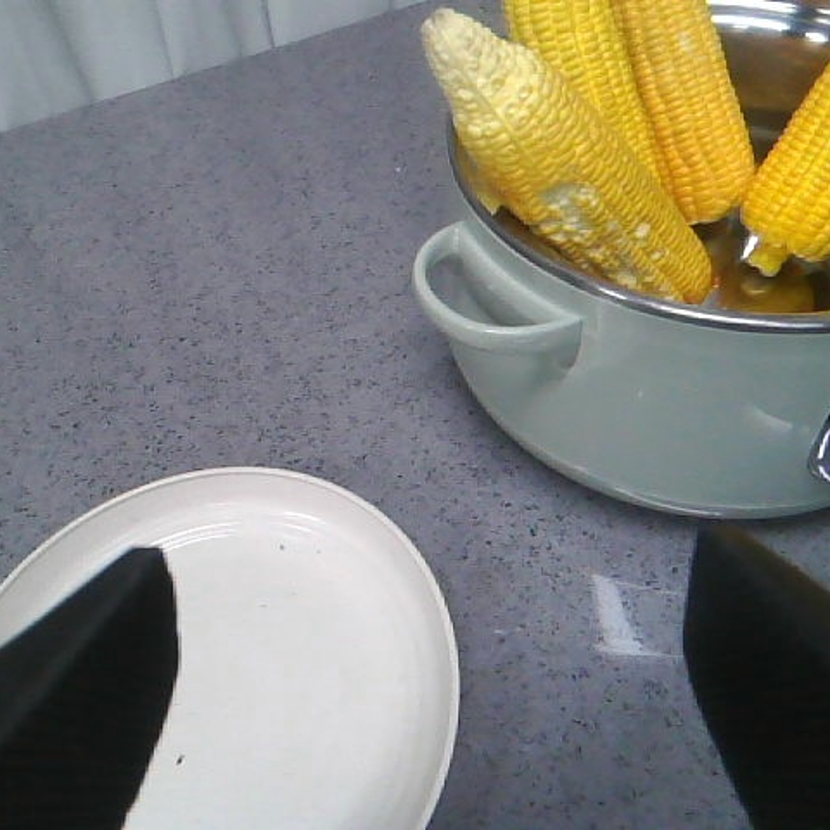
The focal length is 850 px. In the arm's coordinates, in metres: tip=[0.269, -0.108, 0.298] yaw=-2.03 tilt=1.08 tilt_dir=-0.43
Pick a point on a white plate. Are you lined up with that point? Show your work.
White plate: at (313, 718)
Spot straight below the gripper: below the image
Gap right in the image ~ -0.053 m
Gap up in the image ~ 0.057 m
Image right, in the arm's axes = (cos(yaw), sin(yaw)) = (cos(-2.03), sin(-2.03)) = (-0.443, -0.896)
Image up, in the arm's axes = (-sin(yaw), cos(yaw)) = (0.896, -0.443)
Move = gap right * image right + gap up * image up = -0.053 * (-0.443, -0.896) + 0.057 * (0.896, -0.443) = (0.075, 0.022) m
New position = tip + move = (0.269, -0.108) + (0.075, 0.022) = (0.344, -0.086) m
Length of the move = sqrt(0.075**2 + 0.022**2) = 0.078 m
Lined up (within 0.02 m)? 0.078 >= 0.02, so no
